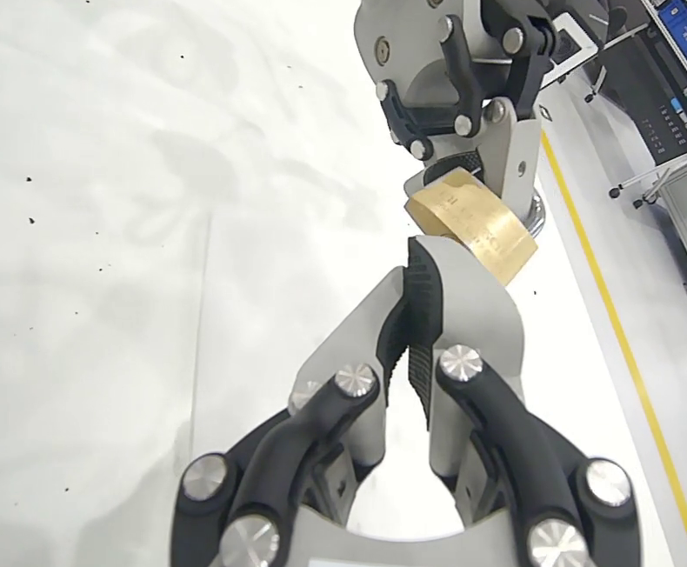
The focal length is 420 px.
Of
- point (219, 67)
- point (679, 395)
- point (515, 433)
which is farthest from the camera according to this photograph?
point (679, 395)

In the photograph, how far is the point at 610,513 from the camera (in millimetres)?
64

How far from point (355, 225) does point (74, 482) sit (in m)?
0.24

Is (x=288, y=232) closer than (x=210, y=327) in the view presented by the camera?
No

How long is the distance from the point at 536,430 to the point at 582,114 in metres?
3.65

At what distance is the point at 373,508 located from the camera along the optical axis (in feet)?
0.84

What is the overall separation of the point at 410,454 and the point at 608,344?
197.1 centimetres

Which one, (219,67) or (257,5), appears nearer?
(219,67)

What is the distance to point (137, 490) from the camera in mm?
212

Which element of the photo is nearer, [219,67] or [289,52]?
[219,67]

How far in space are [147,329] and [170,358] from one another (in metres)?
0.02

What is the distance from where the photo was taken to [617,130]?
3177 millimetres

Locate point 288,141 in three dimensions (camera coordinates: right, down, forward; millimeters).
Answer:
(-45, -120, 349)

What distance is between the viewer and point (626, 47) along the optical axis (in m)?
2.66

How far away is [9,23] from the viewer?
0.915 ft

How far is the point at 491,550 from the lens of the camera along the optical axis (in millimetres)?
62

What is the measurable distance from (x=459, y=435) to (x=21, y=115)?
12.45 inches

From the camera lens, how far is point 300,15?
1.407 ft

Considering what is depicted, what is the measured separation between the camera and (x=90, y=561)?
193mm

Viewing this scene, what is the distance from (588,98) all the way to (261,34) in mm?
3673

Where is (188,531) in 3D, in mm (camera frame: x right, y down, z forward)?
(-26, 42, 73)

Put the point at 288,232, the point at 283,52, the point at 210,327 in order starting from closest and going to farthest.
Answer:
the point at 210,327 < the point at 288,232 < the point at 283,52

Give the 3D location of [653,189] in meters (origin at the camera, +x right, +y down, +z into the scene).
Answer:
(2.142, -0.650, 2.558)
